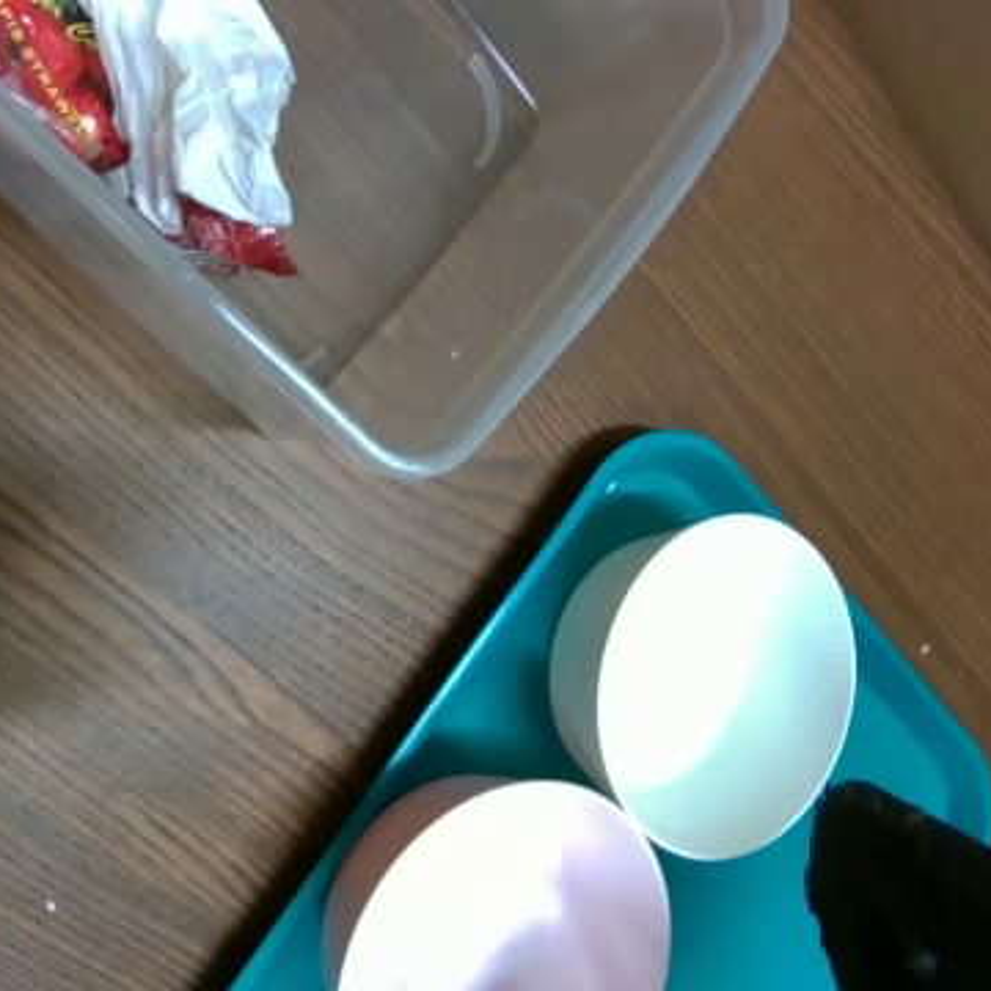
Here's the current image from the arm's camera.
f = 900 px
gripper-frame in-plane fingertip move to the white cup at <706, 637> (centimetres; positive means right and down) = [12.2, 12.7]
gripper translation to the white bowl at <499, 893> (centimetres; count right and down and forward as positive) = [3.8, 18.3, 14.3]
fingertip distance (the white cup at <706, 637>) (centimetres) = 27.8
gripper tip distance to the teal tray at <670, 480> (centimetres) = 28.0
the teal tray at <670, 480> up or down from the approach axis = down
